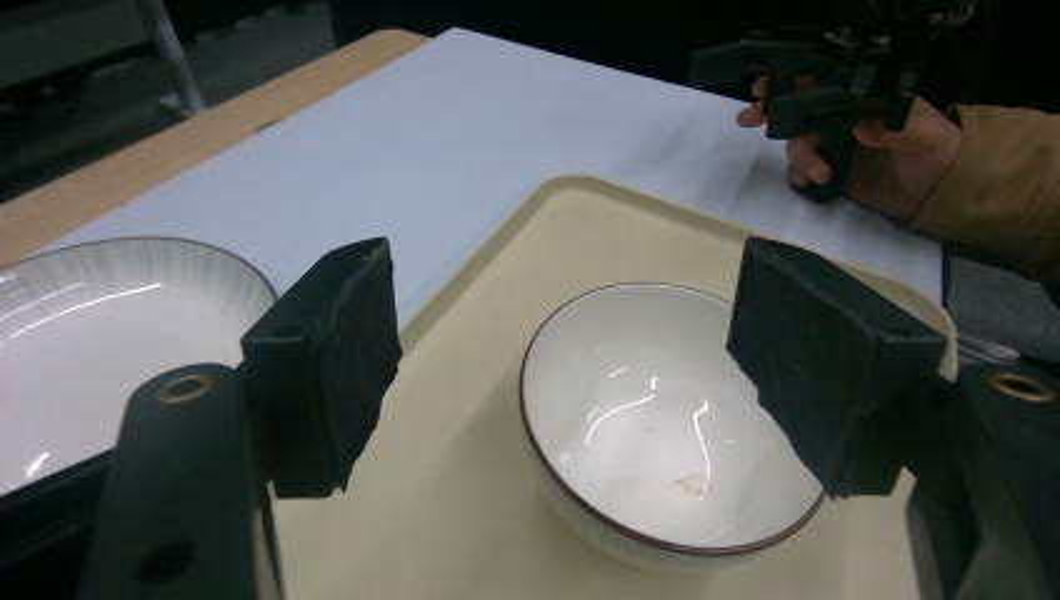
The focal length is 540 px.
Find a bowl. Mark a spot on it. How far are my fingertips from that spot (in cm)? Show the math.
Where the fingertips would meet: pixel (554, 276), depth ≈ 10.8 cm
Bowl: pixel (676, 478), depth ≈ 23.7 cm
Ahead = object depth - fingertip depth = 23.7 - 10.8 = 12.9 cm
Right of the fingertips ≈ 5.9 cm
Down from the fingertips ≈ 8.3 cm
Total distance = √(ahead² + right² + down²) = √(12.9² + 5.9² + 8.3²) = 16.4 cm
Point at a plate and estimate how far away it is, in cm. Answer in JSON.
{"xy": [123, 308], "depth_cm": 28.7}
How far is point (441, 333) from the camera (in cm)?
29.8
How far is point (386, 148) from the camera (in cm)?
42.9
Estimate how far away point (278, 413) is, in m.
0.074
